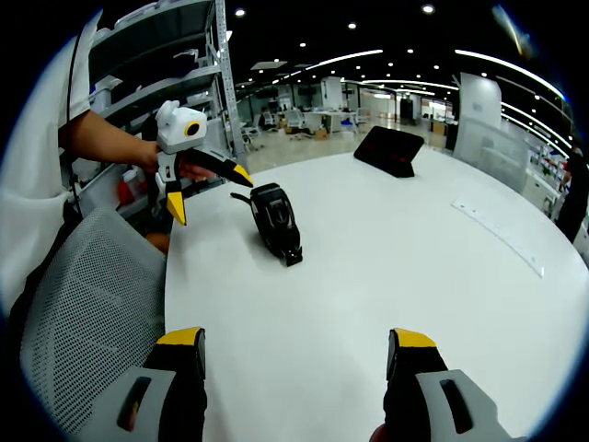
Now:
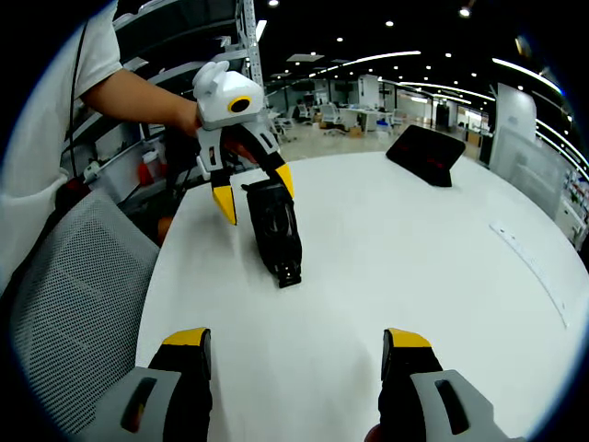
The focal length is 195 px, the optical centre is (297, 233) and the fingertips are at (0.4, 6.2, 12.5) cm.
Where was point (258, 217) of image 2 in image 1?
[265, 213]
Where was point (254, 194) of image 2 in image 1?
[256, 197]
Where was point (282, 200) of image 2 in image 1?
[281, 198]
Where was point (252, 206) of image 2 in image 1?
[259, 205]
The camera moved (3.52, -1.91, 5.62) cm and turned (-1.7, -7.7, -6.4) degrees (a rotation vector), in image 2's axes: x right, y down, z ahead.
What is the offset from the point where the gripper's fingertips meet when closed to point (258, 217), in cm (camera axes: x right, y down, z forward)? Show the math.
Match in image 1: (265, 213)
Lens distortion: small
Corrected for the turn = (265, 213) rotated by (1.7, 7.7, 6.4) degrees = (294, 205)
Parallax in x = 294 - 258 = 36 px
Pixels from centre = 294 - 297 = -3 px
Depth = (focal length * move right - pixels from centre * move ahead) / parallax = (195 * 3.52 - (-3) * 5.62) / 36 = (686.4 - (-16.86)) / 36 = 703.26 / 36 = 19.5 cm
Right of the camera = (x - centre x) * depth / focal length = (258 - 297) * 19.5 / 195 = -3.9 cm
Down from the camera = (y - centre y) * depth / focal length = (217 - 233) * 19.5 / 195 = -1.6 cm
Offset = (right, down, depth) - fingertips = (-3.9, -1.6, 19.5) - (0.4, 6.2, 12.5) = (-4.3, -7.8, 7.0) cm
Between the fingers? no
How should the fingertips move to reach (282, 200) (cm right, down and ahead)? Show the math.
Match in image 1: (281, 198)
Lens distortion: small
Corrected for the turn = (281, 198) rotated by (1.7, 7.7, 6.4) degrees = (312, 192)
Parallax in x = 312 - 282 = 30 px
Pixels from centre = 312 - 297 = 15 px
Depth = (focal length * move right - pixels from centre * move ahead) / parallax = (195 * 3.52 - 15 * 5.62) / 30 = (686.4 - 84.3) / 30 = 602.1 / 30 = 20.1 cm
Right of the camera = (x - centre x) * depth / focal length = (282 - 297) * 20.1 / 195 = -1.5 cm
Down from the camera = (y - centre y) * depth / focal length = (200 - 233) * 20.1 / 195 = -3.4 cm
Offset = (right, down, depth) - fingertips = (-1.5, -3.4, 20.1) - (0.4, 6.2, 12.5) = (-1.9, -9.6, 7.6) cm
Between the fingers? no
